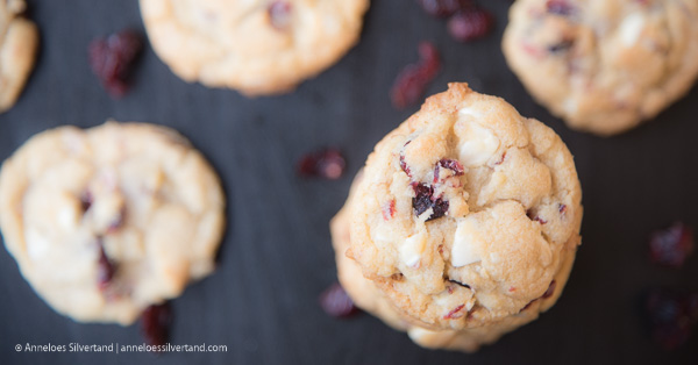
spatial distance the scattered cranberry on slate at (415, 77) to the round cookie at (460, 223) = 77 mm
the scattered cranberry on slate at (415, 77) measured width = 10 mm
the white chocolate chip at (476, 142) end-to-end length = 15 mm
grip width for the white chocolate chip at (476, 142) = 10 mm
